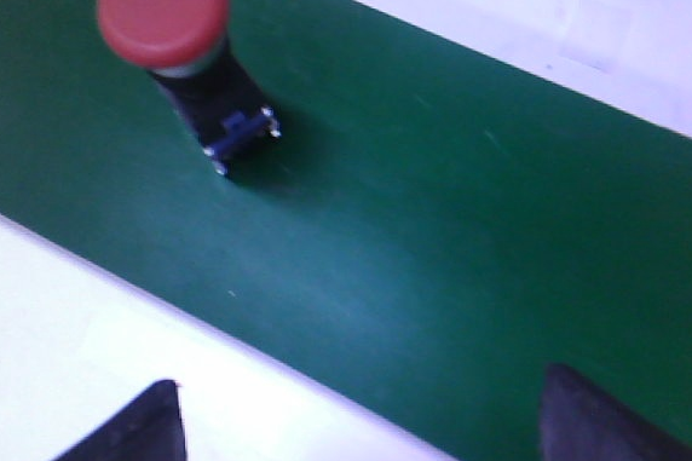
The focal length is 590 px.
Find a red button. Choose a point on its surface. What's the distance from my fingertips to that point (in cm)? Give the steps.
Where the fingertips would meet: pixel (366, 418), depth ≈ 11.7 cm
Red button: pixel (159, 22), depth ≈ 16.7 cm
Ahead = object depth - fingertip depth = 16.7 - 11.7 = 5.0 cm
Right of the fingertips ≈ -5.8 cm
Down from the fingertips ≈ -9.7 cm
Distance = sqrt(ahead^2 + right^2 + down^2) = sqrt(5.0^2 + (-5.8)^2 + (-9.7)^2) = 12.4 cm
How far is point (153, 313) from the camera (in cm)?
29.6
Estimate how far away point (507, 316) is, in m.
0.219
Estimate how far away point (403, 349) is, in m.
0.217
